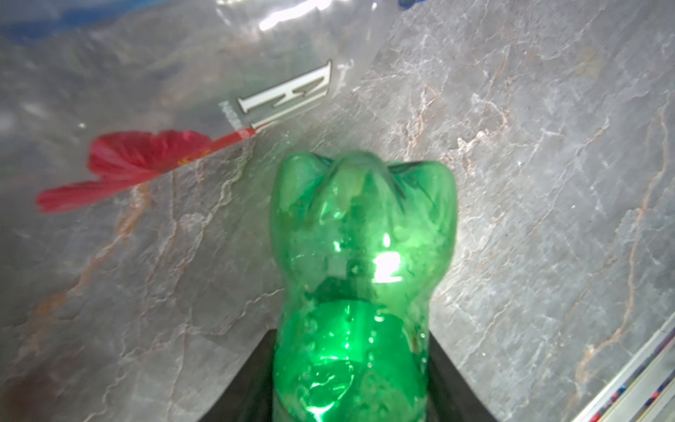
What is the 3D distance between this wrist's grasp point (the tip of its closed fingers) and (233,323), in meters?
0.06

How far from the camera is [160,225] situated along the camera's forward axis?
107mm

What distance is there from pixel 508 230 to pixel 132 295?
7.92 inches

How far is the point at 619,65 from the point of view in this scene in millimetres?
156

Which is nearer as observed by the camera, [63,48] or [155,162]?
[63,48]

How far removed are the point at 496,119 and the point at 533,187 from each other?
0.05m

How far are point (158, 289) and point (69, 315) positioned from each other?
0.04 metres

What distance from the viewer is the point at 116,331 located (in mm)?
106

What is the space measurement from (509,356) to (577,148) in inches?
5.18

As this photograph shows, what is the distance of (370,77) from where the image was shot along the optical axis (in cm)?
12.2

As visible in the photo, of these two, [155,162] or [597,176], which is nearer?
[155,162]

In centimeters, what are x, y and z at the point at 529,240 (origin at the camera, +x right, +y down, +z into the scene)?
(11.7, 1.9, 14.8)

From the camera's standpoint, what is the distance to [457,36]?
131 mm

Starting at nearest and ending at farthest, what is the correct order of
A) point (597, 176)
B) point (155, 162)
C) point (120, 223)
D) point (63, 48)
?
point (63, 48)
point (155, 162)
point (120, 223)
point (597, 176)

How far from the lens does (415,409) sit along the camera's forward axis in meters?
0.06

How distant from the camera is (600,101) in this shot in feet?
0.51

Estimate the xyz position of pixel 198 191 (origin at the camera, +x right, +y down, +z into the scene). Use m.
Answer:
(-0.066, -0.007, 0.110)

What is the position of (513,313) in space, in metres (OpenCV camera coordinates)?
(0.108, 0.062, 0.149)

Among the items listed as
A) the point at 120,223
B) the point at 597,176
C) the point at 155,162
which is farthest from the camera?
the point at 597,176

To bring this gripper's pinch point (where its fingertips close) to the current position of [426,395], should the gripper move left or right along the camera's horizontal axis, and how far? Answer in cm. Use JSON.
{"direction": "right", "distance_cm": 2.7}

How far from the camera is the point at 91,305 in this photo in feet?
0.34

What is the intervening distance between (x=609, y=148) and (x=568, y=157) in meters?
0.04

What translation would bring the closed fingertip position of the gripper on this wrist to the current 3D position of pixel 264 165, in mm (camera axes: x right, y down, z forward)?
(-37, -70, 20)

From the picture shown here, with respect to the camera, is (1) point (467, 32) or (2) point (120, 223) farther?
(1) point (467, 32)

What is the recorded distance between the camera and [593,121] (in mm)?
154

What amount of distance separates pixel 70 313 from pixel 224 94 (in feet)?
0.39

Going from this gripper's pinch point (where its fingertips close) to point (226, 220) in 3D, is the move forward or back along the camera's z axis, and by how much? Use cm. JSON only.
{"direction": "forward", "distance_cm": 1.9}
